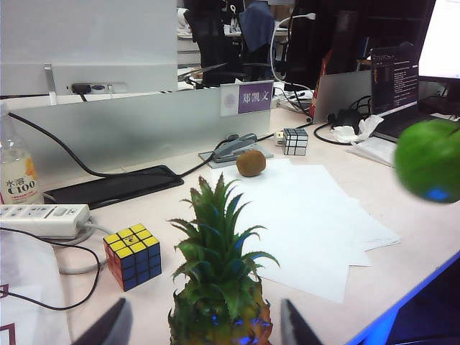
Input: For the small brown kiwi at (251, 162) to end up at the glossy bright green apple at (427, 154), does it shift right or left?
Output: right
Input: camera frame: the location of the grey stapler at (233, 149) relative to the glossy bright green apple at (427, 154), as left/right, up/down, forward/back distances? A rough figure will do.
Output: 7 inches left, 2 inches up, 21 inches forward
Input: Does the small brown kiwi at (251, 162) have a width smaller than 4 inches? (yes/no)
Output: yes
Input: To put the glossy bright green apple at (427, 154) where the spiky green crown at (218, 269) is, should it go right or left in the photo?
Output: left
Input: Answer down or up: on screen, which way is the spiky green crown at (218, 269) from the grey stapler at (233, 149)?
Output: down
